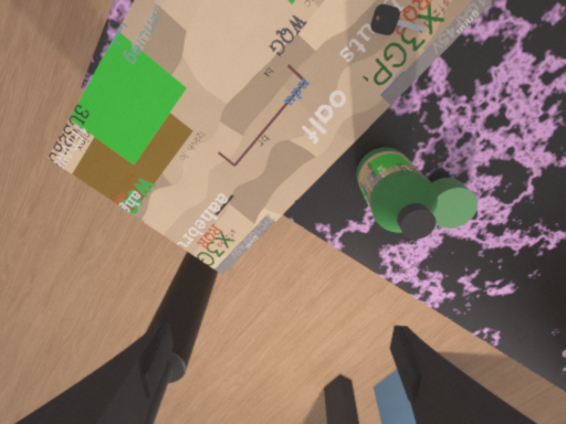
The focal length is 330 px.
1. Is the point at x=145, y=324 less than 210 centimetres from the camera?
Yep
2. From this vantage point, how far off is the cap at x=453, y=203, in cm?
38.8 centimetres
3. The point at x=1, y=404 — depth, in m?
1.644 metres
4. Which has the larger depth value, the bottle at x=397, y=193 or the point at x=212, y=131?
The point at x=212, y=131
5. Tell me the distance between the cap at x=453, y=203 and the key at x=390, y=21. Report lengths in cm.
21.1 centimetres
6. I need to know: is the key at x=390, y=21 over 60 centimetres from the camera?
Nope
